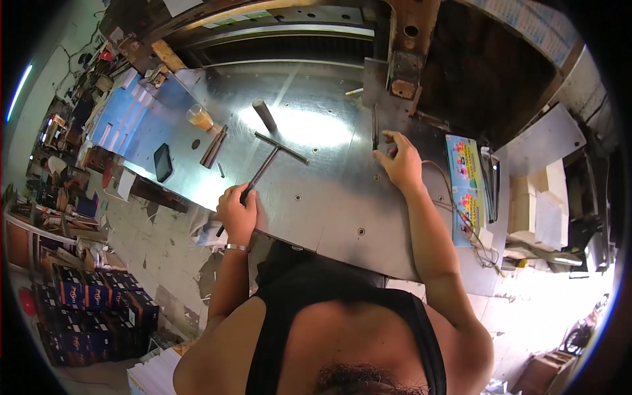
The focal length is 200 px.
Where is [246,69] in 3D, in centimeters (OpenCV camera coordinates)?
(-24.7, -49.4, 64.7)

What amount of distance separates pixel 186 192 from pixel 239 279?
33.7cm

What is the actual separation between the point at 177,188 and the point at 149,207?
4.417ft

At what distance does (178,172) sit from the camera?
0.59 metres

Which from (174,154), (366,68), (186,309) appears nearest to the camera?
(366,68)

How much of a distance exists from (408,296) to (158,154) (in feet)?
2.89

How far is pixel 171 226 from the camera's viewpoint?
137.5 centimetres

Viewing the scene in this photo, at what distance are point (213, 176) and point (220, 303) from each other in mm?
360

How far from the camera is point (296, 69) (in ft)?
2.00

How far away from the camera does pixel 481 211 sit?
393 mm

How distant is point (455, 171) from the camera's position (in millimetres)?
431

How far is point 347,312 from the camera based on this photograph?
204 mm

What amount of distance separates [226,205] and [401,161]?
0.42 meters

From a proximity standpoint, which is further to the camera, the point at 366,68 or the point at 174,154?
the point at 174,154

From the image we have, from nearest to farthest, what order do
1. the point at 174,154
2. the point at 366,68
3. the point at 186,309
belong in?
the point at 366,68
the point at 174,154
the point at 186,309

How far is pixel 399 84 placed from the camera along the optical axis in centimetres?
33.5

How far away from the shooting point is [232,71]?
66.1 cm

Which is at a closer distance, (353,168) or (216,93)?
(353,168)

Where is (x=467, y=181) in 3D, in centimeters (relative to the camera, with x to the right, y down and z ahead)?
(41.0, -4.4, 41.7)

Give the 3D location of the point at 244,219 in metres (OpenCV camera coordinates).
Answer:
(-0.152, 0.050, 0.456)

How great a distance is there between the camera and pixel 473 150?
428 millimetres

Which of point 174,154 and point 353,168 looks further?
point 174,154

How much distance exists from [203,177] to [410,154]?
0.57 meters
